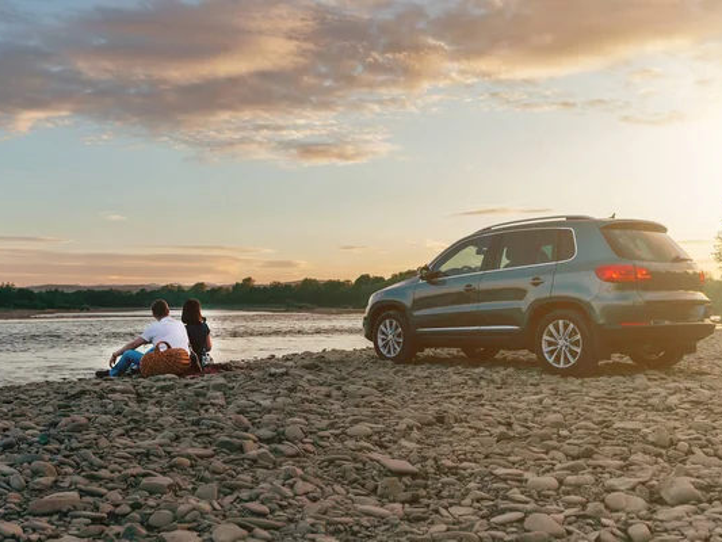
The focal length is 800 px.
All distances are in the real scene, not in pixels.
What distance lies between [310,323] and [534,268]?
4168cm

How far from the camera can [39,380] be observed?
1712 centimetres

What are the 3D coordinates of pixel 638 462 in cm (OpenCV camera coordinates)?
(246, 170, 715)

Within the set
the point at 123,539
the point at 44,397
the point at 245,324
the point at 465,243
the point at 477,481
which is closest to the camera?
the point at 123,539

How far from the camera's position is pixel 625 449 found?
756 cm

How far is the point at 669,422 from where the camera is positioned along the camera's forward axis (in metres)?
8.63

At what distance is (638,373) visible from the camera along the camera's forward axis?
12.5 m

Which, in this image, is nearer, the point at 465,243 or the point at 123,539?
the point at 123,539

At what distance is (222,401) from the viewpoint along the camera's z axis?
9.60 m

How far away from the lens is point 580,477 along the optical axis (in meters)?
6.70

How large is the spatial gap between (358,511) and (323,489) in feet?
1.79

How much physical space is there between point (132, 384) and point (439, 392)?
4.57 m

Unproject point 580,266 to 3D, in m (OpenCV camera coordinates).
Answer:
(3.18, -0.07, 11.71)

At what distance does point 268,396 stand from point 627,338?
511cm

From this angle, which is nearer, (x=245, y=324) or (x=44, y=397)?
(x=44, y=397)

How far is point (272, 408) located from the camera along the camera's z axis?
9.18 metres

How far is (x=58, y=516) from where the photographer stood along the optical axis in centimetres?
592

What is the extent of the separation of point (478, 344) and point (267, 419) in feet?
18.1

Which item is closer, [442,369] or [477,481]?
[477,481]

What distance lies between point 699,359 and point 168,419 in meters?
11.1

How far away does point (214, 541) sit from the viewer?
547cm

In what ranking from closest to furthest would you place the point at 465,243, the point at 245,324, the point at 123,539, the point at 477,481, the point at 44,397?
1. the point at 123,539
2. the point at 477,481
3. the point at 44,397
4. the point at 465,243
5. the point at 245,324

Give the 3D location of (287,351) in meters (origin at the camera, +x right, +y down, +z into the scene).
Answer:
(-2.25, 2.48, 24.66)
